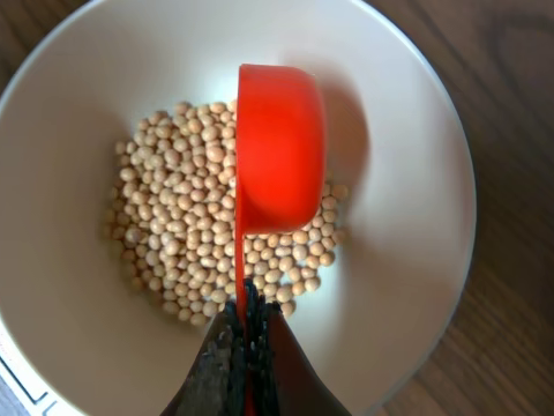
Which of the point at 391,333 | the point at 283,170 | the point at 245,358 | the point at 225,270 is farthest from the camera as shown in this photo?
the point at 225,270

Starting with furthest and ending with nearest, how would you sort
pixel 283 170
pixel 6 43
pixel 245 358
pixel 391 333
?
pixel 6 43
pixel 391 333
pixel 283 170
pixel 245 358

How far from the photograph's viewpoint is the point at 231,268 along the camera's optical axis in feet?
0.58

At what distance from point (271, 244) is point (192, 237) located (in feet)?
0.12

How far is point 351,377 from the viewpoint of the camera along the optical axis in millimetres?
131

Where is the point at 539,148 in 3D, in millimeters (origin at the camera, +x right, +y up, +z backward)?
(156, 36, -239)

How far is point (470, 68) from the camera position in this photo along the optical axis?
24.4 cm

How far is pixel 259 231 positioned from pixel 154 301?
8.2 cm

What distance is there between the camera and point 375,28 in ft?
0.43

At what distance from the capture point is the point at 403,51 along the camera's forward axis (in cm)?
13.1

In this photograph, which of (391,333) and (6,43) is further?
(6,43)

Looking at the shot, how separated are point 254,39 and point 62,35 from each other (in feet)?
0.24

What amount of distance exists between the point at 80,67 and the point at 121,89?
2.3 cm

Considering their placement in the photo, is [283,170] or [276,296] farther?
[276,296]

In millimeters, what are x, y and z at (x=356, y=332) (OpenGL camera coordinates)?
(30, -48, -149)

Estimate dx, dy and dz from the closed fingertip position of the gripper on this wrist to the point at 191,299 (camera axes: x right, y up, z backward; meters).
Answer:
(-0.031, -0.009, -0.080)

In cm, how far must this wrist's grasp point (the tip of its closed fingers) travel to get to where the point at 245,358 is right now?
2.0

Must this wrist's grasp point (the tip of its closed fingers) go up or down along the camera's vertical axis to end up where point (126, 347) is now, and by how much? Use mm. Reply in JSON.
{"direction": "down", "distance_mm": 22}

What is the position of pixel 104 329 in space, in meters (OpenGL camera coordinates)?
(-0.070, -0.050, -0.146)

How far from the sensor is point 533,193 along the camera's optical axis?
235mm

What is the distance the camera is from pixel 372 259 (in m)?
0.17

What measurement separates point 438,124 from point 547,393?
18.4 centimetres

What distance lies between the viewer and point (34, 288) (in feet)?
0.42

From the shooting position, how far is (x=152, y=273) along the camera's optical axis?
0.18 m

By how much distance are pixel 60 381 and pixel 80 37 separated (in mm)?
122

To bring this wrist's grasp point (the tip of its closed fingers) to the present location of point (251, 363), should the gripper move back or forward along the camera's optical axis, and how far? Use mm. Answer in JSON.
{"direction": "back", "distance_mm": 21}
